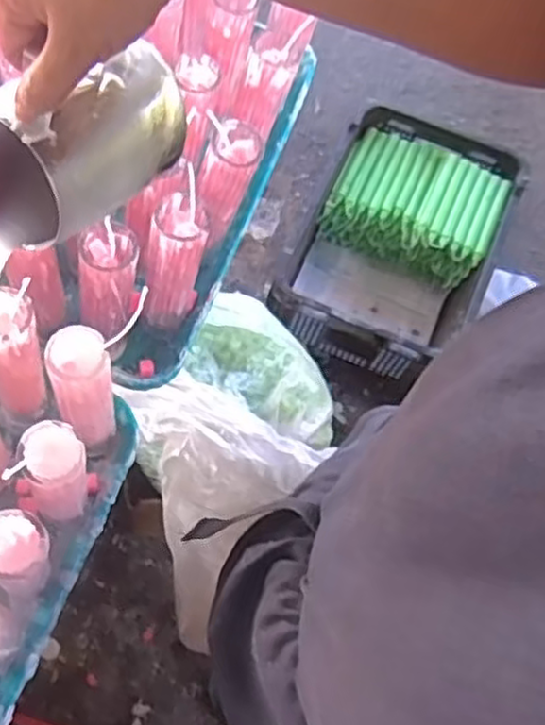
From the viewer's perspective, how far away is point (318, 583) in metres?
0.326

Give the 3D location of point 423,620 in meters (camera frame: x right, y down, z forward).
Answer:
(0.045, 0.080, 0.230)

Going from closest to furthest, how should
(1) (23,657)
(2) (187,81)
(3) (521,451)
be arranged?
(3) (521,451), (1) (23,657), (2) (187,81)

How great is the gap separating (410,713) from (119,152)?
0.996 ft

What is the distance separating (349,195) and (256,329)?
45.4 centimetres

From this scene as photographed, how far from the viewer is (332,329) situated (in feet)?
4.466

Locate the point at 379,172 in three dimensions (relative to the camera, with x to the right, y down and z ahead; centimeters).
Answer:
(19.9, -37.8, 150.3)

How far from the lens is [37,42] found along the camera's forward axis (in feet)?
1.068

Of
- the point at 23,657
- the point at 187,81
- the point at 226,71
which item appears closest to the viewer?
the point at 23,657

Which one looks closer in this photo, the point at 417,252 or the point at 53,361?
the point at 53,361

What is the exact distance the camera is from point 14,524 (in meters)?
0.403

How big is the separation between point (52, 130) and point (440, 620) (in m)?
0.284

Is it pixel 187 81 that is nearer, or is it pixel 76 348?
pixel 76 348

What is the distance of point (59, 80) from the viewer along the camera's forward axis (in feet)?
1.025

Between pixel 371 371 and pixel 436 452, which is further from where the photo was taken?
pixel 371 371

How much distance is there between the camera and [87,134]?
36.8cm

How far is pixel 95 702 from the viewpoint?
1.168m

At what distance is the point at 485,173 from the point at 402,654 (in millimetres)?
1392

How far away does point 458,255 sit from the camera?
1.483 meters

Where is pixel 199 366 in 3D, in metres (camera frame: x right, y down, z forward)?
(-0.123, 0.008, 1.151)

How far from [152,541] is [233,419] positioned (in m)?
0.422

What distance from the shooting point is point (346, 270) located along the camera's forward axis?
5.209 feet

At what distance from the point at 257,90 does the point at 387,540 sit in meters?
0.464
